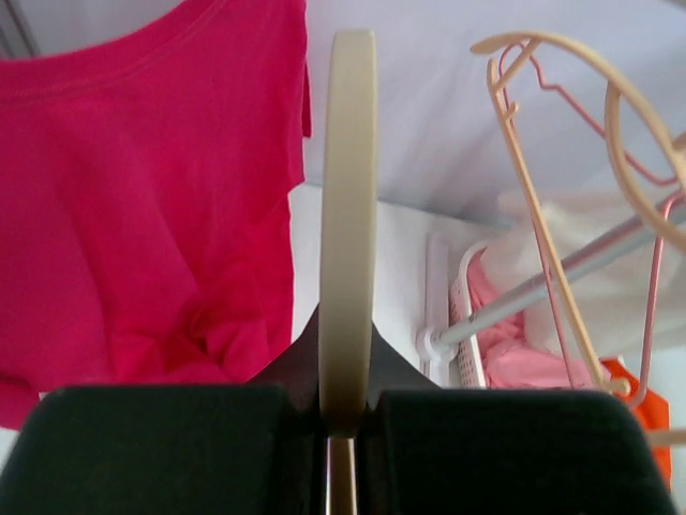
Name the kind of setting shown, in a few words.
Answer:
A clothes rail area indoors
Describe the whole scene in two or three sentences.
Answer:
A pinkish-red garment is spread out on the left, and hangers hang from a metal rail on the right. A white basket holding pink fabric sits behind the rail, near a pale wall. Dark gripper parts and an upright cream-coloured piece are in the foreground.
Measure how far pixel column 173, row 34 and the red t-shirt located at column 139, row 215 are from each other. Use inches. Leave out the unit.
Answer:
5.7
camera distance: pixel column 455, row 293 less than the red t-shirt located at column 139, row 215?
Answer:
nope
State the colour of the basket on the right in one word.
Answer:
White
